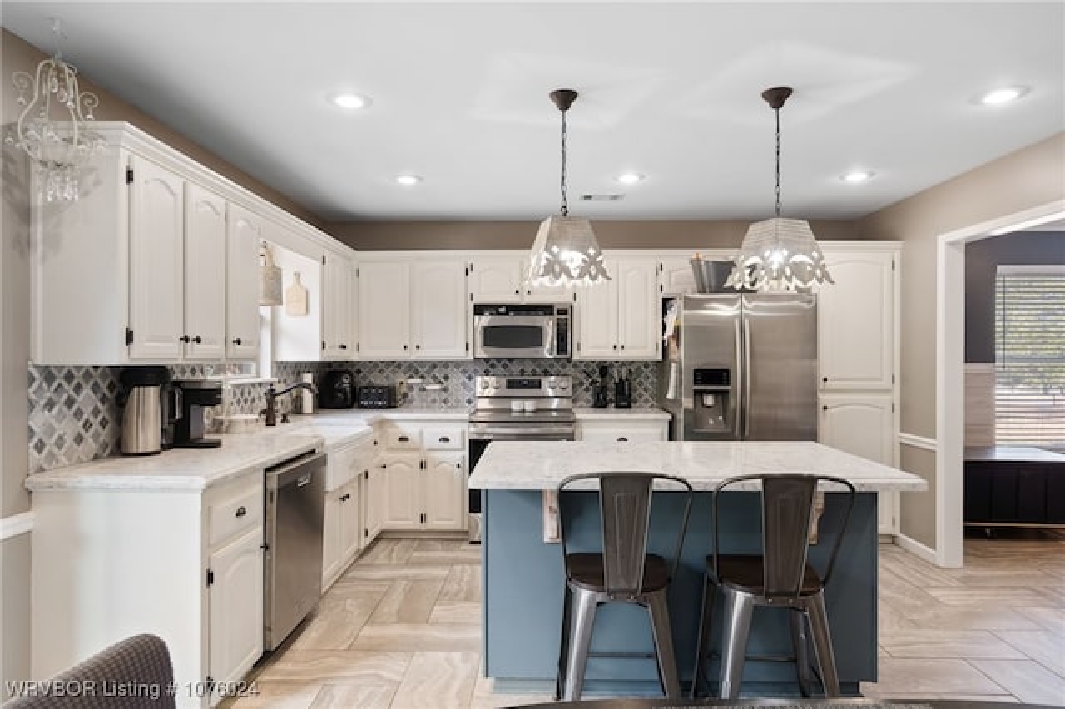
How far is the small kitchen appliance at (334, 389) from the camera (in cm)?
476.6
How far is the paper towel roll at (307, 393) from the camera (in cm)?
439.5
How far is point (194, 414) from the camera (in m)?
2.645
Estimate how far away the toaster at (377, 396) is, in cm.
473.0
